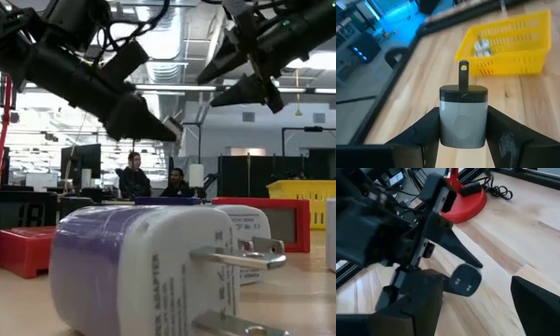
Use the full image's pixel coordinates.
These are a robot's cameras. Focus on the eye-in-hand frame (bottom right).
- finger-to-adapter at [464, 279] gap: 6.1 centimetres
